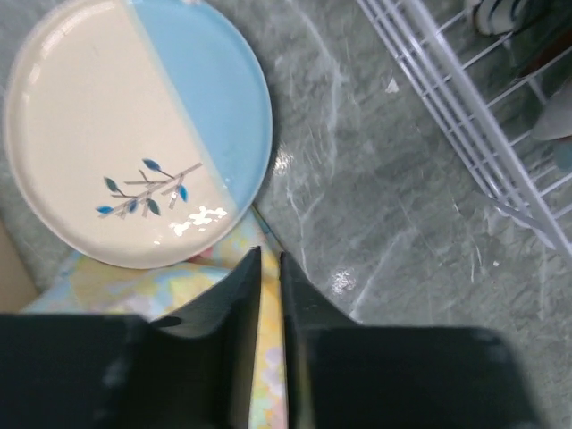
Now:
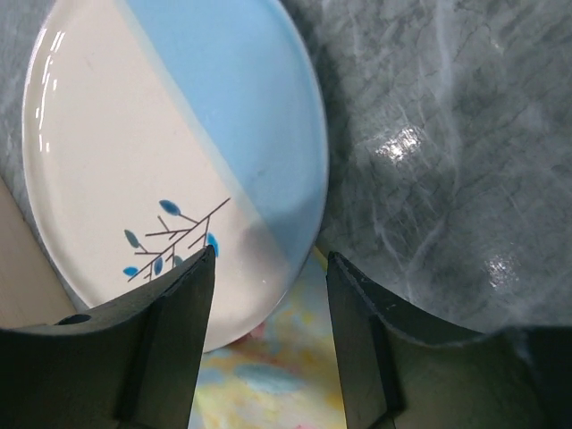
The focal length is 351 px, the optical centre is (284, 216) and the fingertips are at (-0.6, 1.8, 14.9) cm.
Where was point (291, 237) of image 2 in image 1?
[241, 192]
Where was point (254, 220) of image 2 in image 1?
[217, 180]
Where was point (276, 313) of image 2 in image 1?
[222, 240]
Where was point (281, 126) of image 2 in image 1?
[244, 125]
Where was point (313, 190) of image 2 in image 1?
[258, 168]
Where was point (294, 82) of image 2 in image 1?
[256, 102]
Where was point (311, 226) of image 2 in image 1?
[254, 189]
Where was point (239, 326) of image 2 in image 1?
[194, 249]
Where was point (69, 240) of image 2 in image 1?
[41, 181]
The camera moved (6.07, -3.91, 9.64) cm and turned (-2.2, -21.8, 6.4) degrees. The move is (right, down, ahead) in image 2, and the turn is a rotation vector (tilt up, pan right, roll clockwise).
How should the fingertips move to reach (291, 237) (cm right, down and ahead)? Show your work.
Match in image 1: (241, 192)
Lens distortion: small
Corrected for the turn = (241, 192) rotated by (2.2, 21.8, -6.4) degrees = (373, 175)
Shift in x = 373 − 291 = 82 px
Pixels from centre = 373 − 284 = 89 px
Depth = (focal length × move right − pixels from centre × move ahead) ÷ shift = (351 × 6.07 − 89 × 9.64) ÷ 82 = (2130.57 − 857.96) ÷ 82 = 1272.61 ÷ 82 = 15.5 cm
Right of the camera = (x − centre x) × depth ÷ focal length = (291 − 284) × 15.5 ÷ 351 = 0.3 cm
Down from the camera = (y − centre y) × depth ÷ focal length = (237 − 216) × 15.5 ÷ 351 = 0.9 cm
From the fingertips = (right, down, depth) − fingertips = (0.3, 0.9, 15.5) − (-0.6, 1.8, 14.9) = (0.9, -0.9, 0.6) cm
Between the fingers? maybe
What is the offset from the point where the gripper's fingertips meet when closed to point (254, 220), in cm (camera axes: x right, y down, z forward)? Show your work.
Match in image 1: (217, 180)
Lens distortion: small
Corrected for the turn = (217, 180) rotated by (2.2, 21.8, -6.4) degrees = (347, 166)
Shift in x = 347 − 254 = 93 px
Pixels from centre = 347 − 284 = 63 px
Depth = (focal length × move right − pixels from centre × move ahead) ÷ shift = (351 × 6.07 − 63 × 9.64) ÷ 93 = (2130.57 − 607.32) ÷ 93 = 1523.25 ÷ 93 = 16.4 cm
Right of the camera = (x − centre x) × depth ÷ focal length = (254 − 284) × 16.4 ÷ 351 = -1.4 cm
Down from the camera = (y − centre y) × depth ÷ focal length = (220 − 216) × 16.4 ÷ 351 = 0.2 cm
From the fingertips = (right, down, depth) − fingertips = (-1.4, 0.2, 16.4) − (-0.6, 1.8, 14.9) = (-0.8, -1.6, 1.5) cm
Between the fingers? no
